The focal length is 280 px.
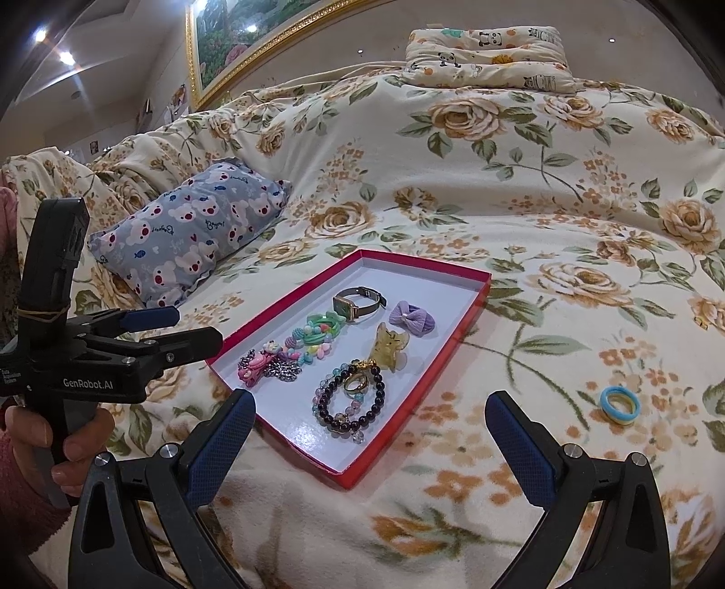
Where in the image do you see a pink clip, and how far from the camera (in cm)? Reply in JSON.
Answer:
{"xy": [254, 367], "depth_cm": 26.8}

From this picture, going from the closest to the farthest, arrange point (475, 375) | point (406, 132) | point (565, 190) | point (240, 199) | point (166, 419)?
1. point (475, 375)
2. point (166, 419)
3. point (565, 190)
4. point (406, 132)
5. point (240, 199)

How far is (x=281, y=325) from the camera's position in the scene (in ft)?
1.14

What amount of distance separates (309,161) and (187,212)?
37.2cm

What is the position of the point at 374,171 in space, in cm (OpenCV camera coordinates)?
(1.5, -33.8, 62.0)

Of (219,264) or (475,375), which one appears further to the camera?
(219,264)

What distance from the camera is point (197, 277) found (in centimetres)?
60.4

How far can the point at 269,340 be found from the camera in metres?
0.33

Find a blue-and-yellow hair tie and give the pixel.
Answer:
[620, 404]

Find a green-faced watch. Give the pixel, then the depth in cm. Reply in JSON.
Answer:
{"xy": [351, 303], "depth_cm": 32.0}

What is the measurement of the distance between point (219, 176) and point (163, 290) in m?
0.38

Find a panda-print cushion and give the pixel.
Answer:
(490, 52)

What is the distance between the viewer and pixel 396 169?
0.60 m

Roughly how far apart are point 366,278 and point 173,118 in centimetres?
225.3

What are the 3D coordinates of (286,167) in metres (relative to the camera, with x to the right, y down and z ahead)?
(-0.260, -0.455, 0.778)

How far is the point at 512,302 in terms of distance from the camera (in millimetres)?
314

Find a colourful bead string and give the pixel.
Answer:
(313, 338)

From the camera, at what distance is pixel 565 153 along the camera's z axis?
41.2 cm

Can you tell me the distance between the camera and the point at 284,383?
0.864 ft

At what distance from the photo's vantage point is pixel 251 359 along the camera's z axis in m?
0.29

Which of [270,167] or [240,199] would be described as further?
[270,167]

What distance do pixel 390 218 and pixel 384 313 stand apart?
1.164 feet

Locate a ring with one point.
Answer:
[357,386]
